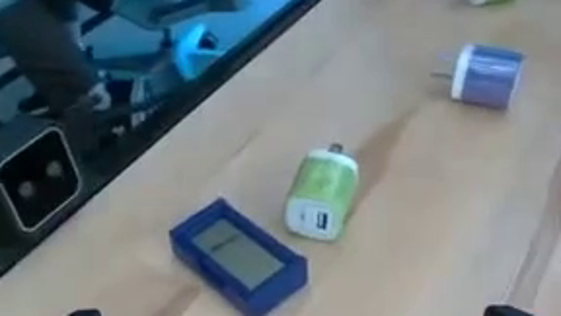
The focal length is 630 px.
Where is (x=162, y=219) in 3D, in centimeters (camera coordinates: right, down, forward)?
(-6.3, 3.3, 33.5)

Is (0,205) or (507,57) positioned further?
(507,57)

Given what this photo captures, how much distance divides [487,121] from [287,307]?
18.0 cm

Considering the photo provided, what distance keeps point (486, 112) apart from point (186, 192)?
18.8 cm

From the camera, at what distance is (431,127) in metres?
0.386

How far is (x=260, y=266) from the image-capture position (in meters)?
0.289

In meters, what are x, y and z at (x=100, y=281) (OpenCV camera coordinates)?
(-0.089, 0.061, 0.303)

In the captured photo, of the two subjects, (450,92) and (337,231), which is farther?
(450,92)

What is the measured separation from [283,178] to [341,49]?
0.143 m

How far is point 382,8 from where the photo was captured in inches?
19.95

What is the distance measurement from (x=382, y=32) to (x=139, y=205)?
233mm

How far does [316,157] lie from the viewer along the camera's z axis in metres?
0.321

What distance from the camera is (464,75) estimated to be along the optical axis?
39.0 cm

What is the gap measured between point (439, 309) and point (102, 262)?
16.4 centimetres

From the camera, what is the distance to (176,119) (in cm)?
40.6

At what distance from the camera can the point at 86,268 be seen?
311mm

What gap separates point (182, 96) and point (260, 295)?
188mm

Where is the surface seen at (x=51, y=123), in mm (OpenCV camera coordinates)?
(-116, -17, 317)

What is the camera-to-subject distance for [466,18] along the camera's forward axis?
48.5cm

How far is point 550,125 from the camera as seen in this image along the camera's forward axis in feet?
1.252
